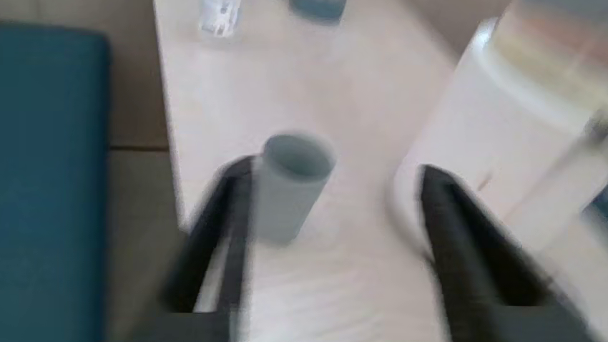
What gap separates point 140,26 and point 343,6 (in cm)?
64.2

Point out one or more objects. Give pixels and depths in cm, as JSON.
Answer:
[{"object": "cup", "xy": [290, 186], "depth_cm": 46.7}]

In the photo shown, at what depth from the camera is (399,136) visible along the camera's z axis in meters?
0.762

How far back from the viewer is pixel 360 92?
83.1 centimetres

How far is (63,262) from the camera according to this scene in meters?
0.723

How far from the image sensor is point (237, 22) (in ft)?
2.975

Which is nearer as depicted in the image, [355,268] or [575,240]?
[355,268]

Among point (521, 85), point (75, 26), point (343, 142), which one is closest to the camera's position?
point (521, 85)

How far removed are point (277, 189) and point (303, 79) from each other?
1.269 feet

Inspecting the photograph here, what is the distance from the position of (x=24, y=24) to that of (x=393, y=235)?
1097 mm

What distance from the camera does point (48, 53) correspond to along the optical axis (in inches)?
43.51

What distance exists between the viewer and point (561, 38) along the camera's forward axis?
16.91 inches

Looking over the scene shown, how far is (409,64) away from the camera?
0.960 metres

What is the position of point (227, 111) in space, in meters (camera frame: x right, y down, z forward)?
(-0.112, -0.087, 0.688)

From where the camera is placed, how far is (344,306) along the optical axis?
1.626 feet

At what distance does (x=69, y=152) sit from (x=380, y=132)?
0.599 m

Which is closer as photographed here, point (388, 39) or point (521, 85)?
point (521, 85)

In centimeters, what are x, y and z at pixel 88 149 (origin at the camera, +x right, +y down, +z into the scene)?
(-43.2, -4.1, 92.7)
